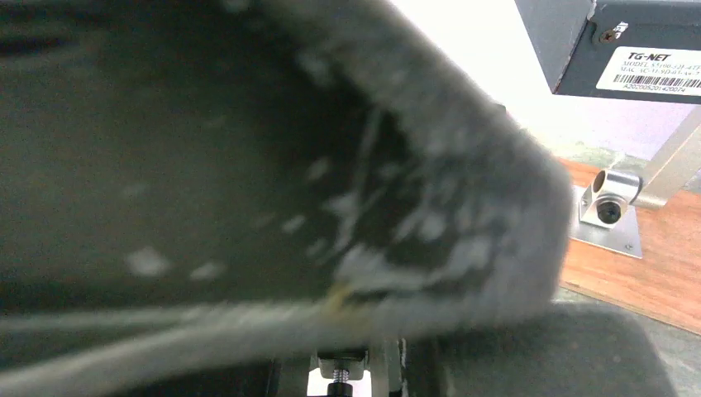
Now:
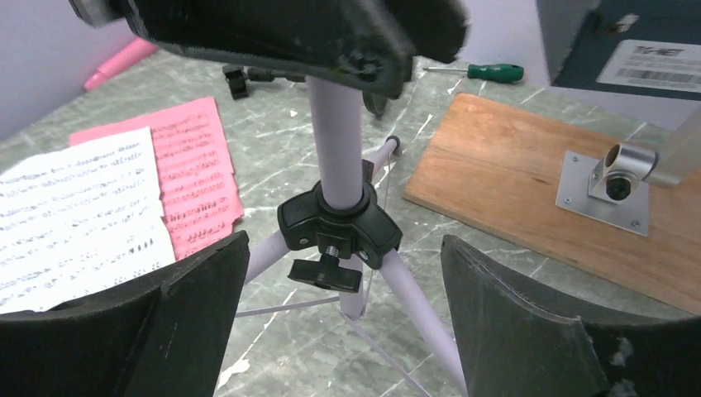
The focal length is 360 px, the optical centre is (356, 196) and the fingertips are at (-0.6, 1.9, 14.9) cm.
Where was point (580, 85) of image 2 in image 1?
[581, 92]
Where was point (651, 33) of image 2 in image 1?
[642, 39]
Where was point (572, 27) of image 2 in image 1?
[569, 37]
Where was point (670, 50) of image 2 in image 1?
[660, 56]
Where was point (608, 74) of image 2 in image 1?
[606, 80]
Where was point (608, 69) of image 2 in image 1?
[606, 76]
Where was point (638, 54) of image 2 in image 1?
[631, 60]
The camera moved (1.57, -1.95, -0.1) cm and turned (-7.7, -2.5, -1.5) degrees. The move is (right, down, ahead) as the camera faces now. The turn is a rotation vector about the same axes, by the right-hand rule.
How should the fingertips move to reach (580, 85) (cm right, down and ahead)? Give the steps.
In image 1: (581, 92)
Lens distortion: small
With the camera's turn undone = (581, 92) rotated by (7.7, 2.5, 1.5) degrees = (619, 40)
Shift in y = 40 - 85 = -45 px
Pixels from centre = 40 - 196 = -156 px
Depth = (focal length × move down - pixels from centre × move ahead) / shift = (360 × (-1.95) - (-156) × (-0.1)) / (-45) = (-702 - 15.6) / (-45) = -717.6 / (-45) = 15.9 cm
Right of the camera ≈ 10.0 cm
Down from the camera ≈ -5.0 cm
Offset = (right, down, depth) - fingertips = (10.0, -5.0, 15.9) - (-0.6, 1.9, 14.9) = (10.6, -6.9, 1.0) cm
Between the fingers? no
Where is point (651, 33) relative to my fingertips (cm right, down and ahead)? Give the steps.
In image 1: (642, 39)
Lens distortion: small
With the camera's turn undone = (642, 39) rotated by (7.7, 2.5, 1.5) degrees = (696, -21)
Shift in y = -21 - 33 = -54 px
Pixels from centre = -21 - 196 = -217 px
Depth = (focal length × move down - pixels from centre × move ahead) / shift = (360 × (-1.95) - (-217) × (-0.1)) / (-54) = (-702 - 21.7) / (-54) = -723.7 / (-54) = 13.4 cm
Right of the camera ≈ 11.1 cm
Down from the camera ≈ -6.2 cm
Offset = (right, down, depth) - fingertips = (11.1, -6.2, 13.4) - (-0.6, 1.9, 14.9) = (11.7, -8.1, -1.5) cm
Between the fingers? no
